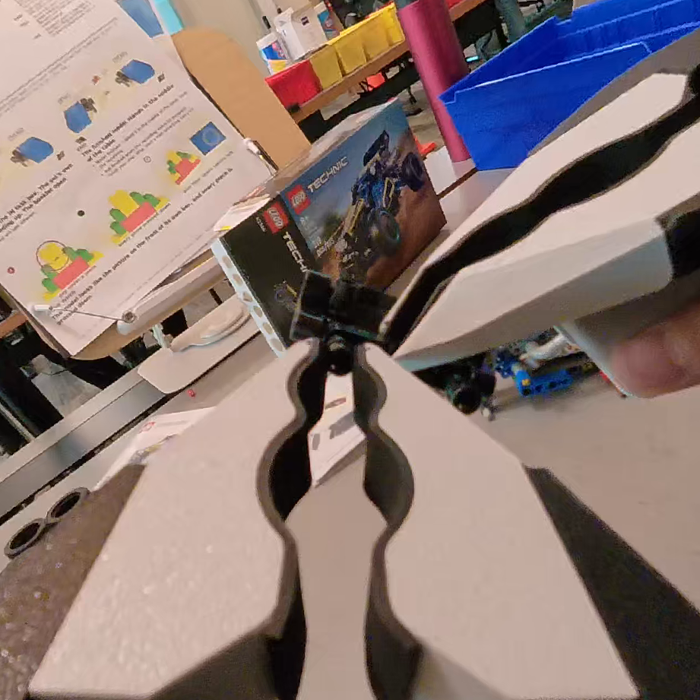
<question>If you measured straight from the propped instruction sheet at [16, 128] to the set box at [340, 223] with a ruler, what would you get (cm)?</question>
<answer>33.4cm.</answer>
<question>Camera distance of the spot at pixel [518, 252] (cm)?</question>
<answer>14.3cm.</answer>
<question>need distance the spot at pixel [79, 603] to the spot at pixel [518, 252]
Use cm.</question>
<answer>11.4cm.</answer>
<question>How far is the spot at pixel [228, 655] from the spot at pixel [699, 380] (cm)?</question>
<answer>13.4cm.</answer>
